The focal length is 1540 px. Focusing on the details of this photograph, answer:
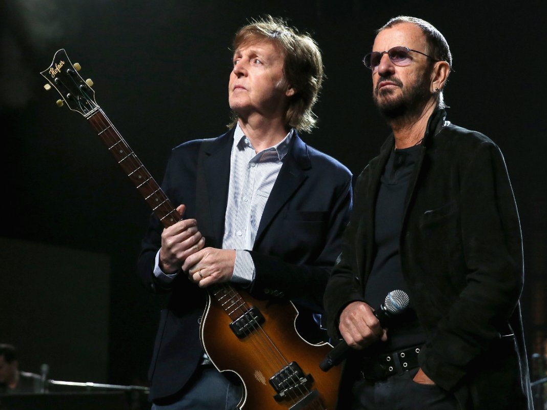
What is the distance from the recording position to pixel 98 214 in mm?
15659

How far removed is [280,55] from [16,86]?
27.0ft

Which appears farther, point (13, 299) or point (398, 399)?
point (13, 299)

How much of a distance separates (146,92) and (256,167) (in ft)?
29.6

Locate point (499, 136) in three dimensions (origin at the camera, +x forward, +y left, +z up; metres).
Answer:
(15.90, -2.31, 0.70)

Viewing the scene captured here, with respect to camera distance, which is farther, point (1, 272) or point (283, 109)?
point (1, 272)

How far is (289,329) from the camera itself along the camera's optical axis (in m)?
4.25

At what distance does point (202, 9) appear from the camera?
43.0ft

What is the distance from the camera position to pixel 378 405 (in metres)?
3.24

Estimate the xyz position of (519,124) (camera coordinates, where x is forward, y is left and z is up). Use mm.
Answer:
(15397, -2436, 796)

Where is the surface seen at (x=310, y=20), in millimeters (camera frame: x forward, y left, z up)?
(15013, -359, 1792)

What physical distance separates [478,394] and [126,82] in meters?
10.8

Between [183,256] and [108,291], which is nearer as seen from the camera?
[183,256]

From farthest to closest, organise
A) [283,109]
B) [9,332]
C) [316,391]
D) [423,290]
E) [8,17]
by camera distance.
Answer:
1. [9,332]
2. [8,17]
3. [283,109]
4. [316,391]
5. [423,290]

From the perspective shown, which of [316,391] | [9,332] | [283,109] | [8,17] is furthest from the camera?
[9,332]

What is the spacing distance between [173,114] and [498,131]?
12.5 ft

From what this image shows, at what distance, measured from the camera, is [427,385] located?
10.0 feet

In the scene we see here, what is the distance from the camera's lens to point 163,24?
13054 mm

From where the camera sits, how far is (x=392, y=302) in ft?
10.4

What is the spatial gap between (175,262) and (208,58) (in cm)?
933

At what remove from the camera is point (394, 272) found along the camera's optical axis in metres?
3.38

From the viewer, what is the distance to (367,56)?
3.73 m

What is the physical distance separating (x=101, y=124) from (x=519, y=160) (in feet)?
40.7
